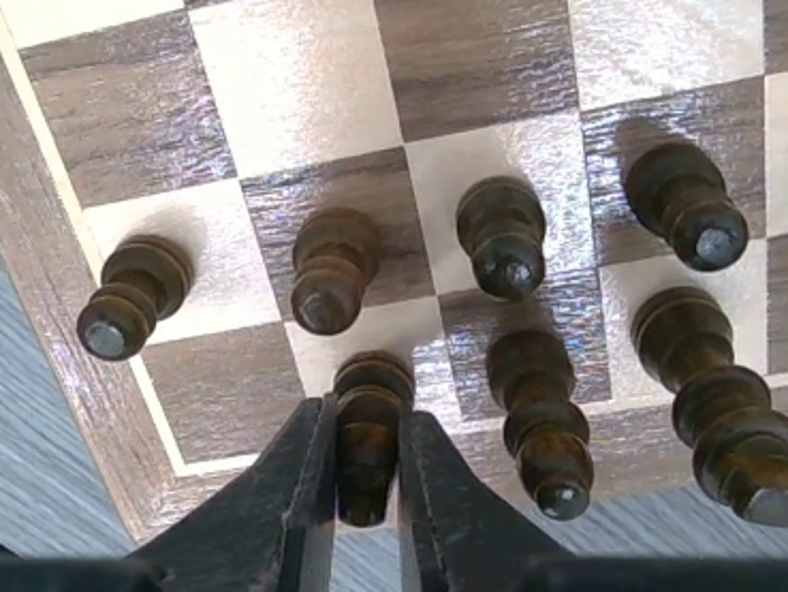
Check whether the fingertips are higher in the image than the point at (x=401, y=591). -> Yes.
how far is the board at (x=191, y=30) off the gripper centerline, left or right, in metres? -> Close to 0.029 metres to the left.
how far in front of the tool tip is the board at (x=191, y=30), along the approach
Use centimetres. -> The board at (x=191, y=30) is 4.4 centimetres ahead.
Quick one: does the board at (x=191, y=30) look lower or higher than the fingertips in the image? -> In the image, the board at (x=191, y=30) appears higher than the fingertips.
